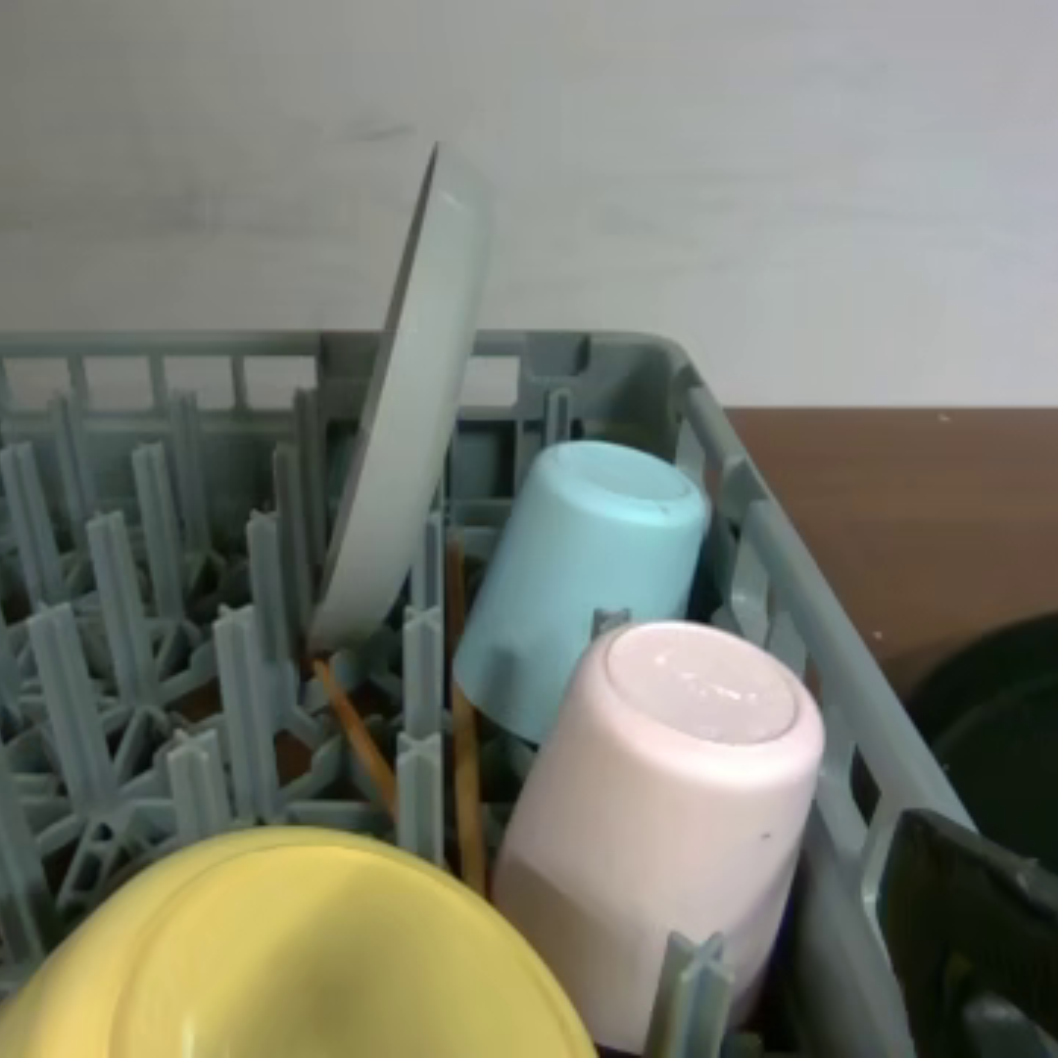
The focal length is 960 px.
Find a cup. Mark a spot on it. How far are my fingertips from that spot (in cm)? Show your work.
Where the fingertips would meet: pixel (409, 868), depth ≈ 9.5 cm
Cup: pixel (603, 533), depth ≈ 28.6 cm
Forward = object depth - fingertip depth = 28.6 - 9.5 = 19.1 cm
Right of the fingertips ≈ 5.6 cm
Down from the fingertips ≈ -3.3 cm
Distance = √(forward² + right² + down²) = √(19.1² + 5.6² + (-3.3)²) = 20.2 cm
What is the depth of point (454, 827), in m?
0.281
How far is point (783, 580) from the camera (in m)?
0.274
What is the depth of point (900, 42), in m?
0.514
